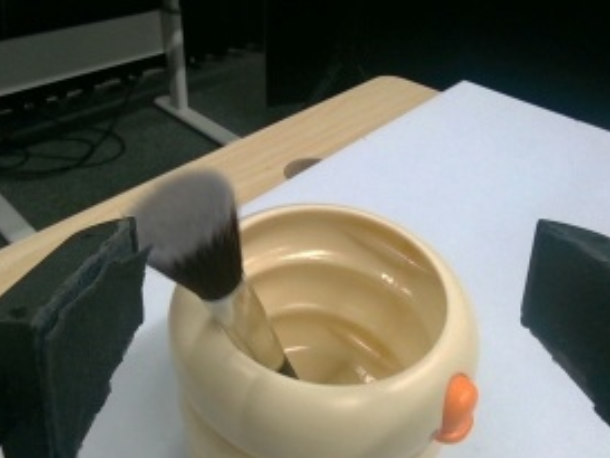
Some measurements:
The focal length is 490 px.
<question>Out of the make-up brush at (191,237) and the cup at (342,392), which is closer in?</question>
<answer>The make-up brush</answer>
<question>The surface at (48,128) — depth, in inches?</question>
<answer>About 67.2 inches</answer>
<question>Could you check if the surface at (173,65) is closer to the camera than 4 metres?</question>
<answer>Yep</answer>
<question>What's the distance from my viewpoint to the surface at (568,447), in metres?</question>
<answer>About 0.230 metres</answer>
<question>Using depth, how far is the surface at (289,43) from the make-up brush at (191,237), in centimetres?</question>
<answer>About 148.4 centimetres</answer>
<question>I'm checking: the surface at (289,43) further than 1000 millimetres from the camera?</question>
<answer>Yep</answer>
